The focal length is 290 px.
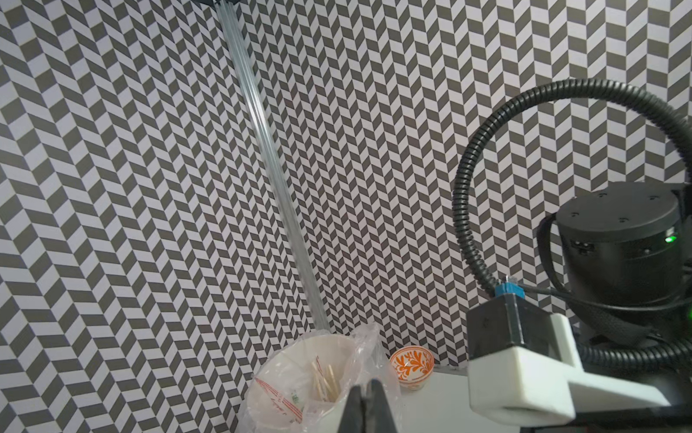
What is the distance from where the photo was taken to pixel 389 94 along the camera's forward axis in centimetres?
61.6

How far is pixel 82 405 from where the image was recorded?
435 mm

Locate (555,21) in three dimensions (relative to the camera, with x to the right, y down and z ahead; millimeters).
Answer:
(331, -290, 464)

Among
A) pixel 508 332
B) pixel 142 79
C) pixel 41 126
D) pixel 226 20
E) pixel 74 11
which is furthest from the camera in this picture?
pixel 226 20

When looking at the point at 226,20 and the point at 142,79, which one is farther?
the point at 226,20

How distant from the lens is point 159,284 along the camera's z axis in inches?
21.34

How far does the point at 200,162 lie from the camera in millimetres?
633

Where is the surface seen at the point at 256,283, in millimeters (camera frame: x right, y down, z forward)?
(-223, 161, 731)

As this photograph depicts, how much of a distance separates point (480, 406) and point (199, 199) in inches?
24.89

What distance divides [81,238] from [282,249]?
0.44m

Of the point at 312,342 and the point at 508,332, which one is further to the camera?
the point at 312,342

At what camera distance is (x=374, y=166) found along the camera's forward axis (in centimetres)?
68.0

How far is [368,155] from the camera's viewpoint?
26.71 inches

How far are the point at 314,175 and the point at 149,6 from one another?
17.36 inches

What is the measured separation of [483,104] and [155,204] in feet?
2.08

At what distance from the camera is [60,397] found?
1.365ft

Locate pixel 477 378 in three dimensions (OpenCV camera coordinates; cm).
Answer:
(5.9, 6.8, 12.8)

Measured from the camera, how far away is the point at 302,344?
54.5 centimetres

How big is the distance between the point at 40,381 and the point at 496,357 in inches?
22.90

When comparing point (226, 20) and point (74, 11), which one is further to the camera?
point (226, 20)

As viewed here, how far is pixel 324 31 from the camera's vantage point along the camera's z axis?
63.3cm

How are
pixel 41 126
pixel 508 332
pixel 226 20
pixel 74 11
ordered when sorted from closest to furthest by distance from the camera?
1. pixel 508 332
2. pixel 41 126
3. pixel 74 11
4. pixel 226 20

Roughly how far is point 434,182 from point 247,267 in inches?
18.89
